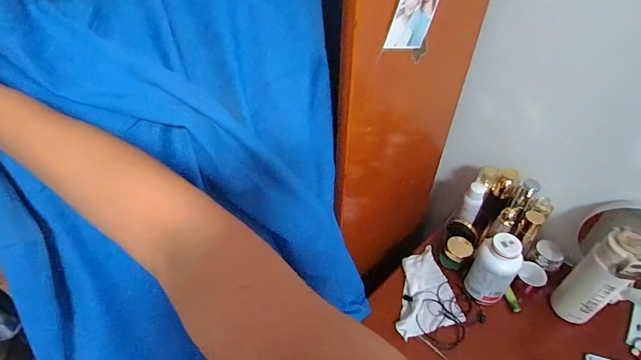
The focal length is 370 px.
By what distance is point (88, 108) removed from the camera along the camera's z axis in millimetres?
429

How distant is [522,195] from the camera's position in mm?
858

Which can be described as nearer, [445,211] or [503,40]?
[445,211]

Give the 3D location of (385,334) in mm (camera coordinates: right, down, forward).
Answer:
(142, 338, 808)

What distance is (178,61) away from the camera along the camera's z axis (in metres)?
0.499

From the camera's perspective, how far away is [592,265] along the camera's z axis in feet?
2.460

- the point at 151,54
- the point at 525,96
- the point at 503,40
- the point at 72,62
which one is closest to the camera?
the point at 72,62

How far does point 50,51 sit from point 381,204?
82.7 cm

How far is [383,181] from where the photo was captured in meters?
1.046

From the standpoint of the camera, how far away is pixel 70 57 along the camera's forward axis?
0.418m

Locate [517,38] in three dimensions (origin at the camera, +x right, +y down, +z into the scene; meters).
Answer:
(0.710, -0.508, 1.334)

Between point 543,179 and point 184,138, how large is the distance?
0.978 m

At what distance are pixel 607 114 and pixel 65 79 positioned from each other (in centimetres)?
115.2

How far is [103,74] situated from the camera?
44.1 centimetres

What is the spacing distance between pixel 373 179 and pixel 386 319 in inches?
15.32

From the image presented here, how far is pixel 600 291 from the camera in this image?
30.90 inches

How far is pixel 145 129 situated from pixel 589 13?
4.308 feet

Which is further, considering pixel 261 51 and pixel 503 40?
pixel 503 40

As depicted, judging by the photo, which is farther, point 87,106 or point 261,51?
point 261,51

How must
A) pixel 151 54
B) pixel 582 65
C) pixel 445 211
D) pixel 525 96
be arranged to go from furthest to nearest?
pixel 525 96 → pixel 582 65 → pixel 445 211 → pixel 151 54

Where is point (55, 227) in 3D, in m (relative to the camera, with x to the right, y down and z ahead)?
(-0.292, 0.052, 0.408)

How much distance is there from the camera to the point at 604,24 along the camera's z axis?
1.079 meters

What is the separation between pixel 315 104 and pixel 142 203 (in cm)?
33.6
